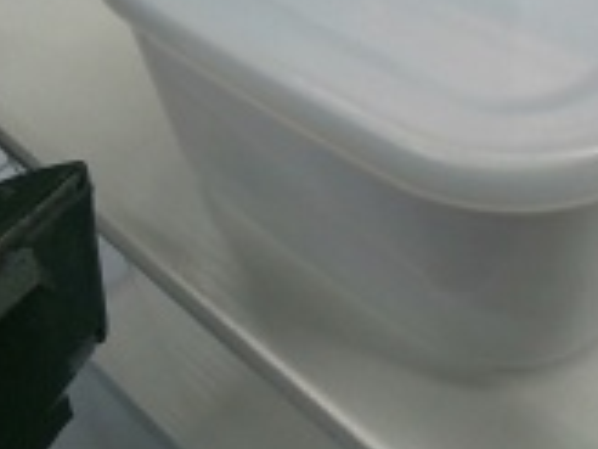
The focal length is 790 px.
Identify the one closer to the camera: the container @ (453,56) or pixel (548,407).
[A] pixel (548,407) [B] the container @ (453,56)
B
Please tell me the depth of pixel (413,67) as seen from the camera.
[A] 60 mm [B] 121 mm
B
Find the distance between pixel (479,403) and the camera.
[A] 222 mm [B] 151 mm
B
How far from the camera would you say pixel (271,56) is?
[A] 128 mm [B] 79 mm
A
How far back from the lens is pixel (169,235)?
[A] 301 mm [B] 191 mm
B
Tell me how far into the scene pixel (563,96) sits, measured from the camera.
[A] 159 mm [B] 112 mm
B
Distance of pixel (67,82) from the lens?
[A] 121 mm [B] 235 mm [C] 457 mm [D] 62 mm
B
